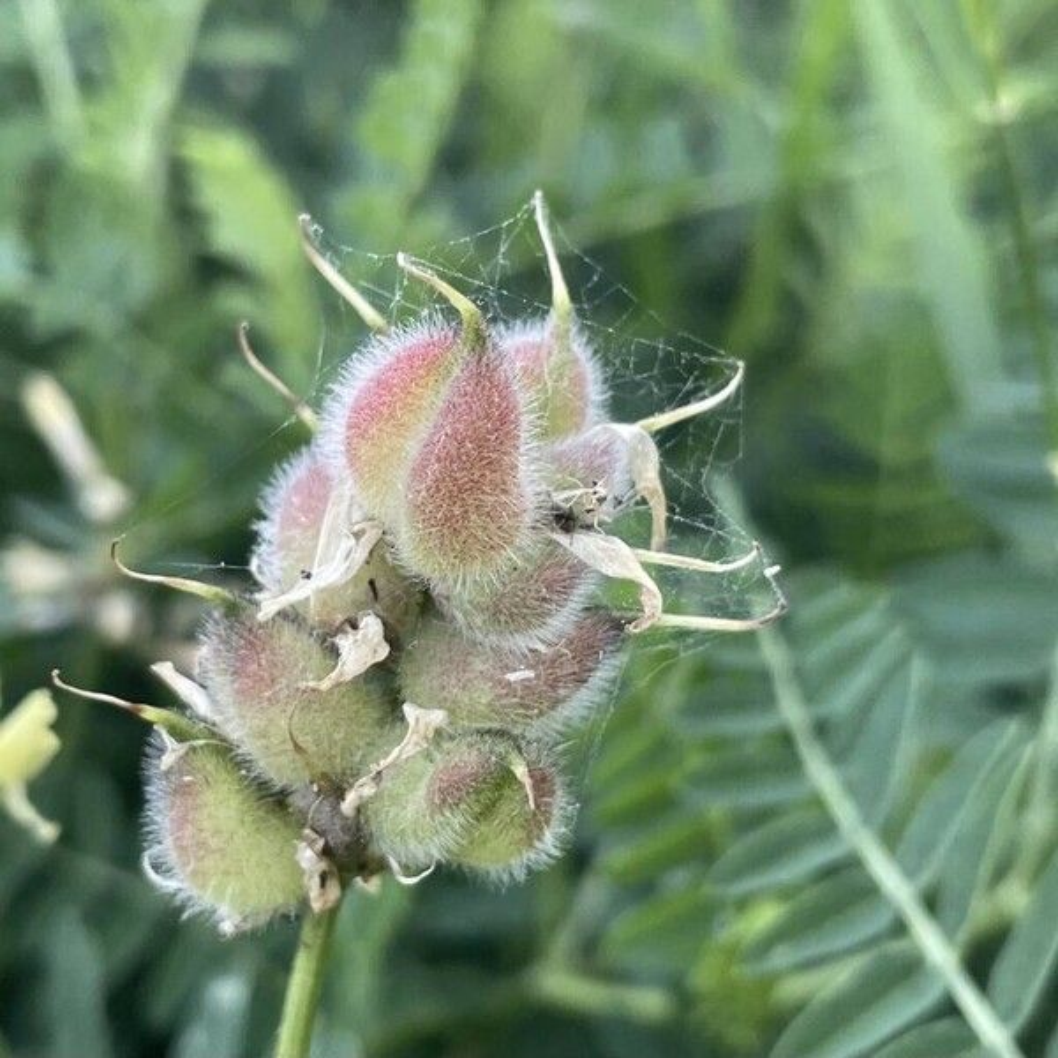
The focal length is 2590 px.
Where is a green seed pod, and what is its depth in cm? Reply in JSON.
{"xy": [508, 674], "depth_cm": 12.6}
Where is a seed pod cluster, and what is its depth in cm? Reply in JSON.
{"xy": [406, 628], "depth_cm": 12.8}
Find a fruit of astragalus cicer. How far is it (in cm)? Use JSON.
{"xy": [438, 450], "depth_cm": 12.7}
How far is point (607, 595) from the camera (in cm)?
13.1
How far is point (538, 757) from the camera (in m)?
0.127
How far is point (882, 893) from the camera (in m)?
0.160
